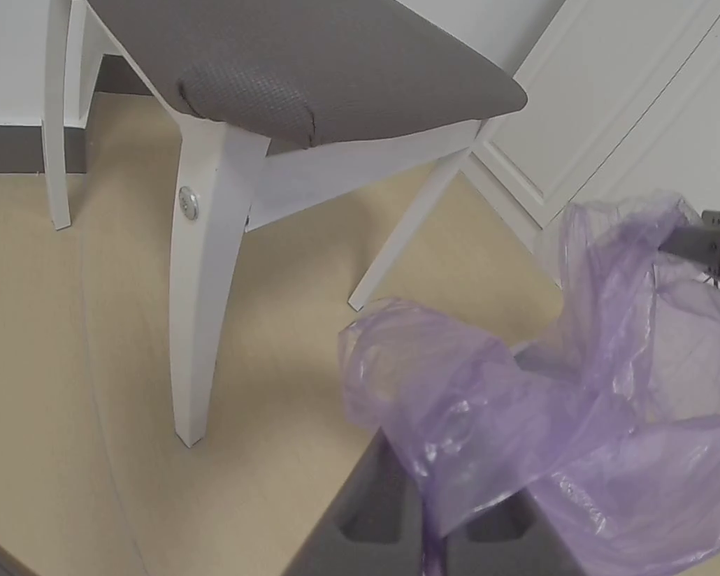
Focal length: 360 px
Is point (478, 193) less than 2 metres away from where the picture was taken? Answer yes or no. yes
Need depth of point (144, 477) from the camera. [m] 0.373 metres
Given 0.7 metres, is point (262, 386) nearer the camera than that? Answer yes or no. yes
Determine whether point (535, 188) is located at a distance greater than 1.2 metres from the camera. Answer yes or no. no
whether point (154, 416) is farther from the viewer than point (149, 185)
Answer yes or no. no
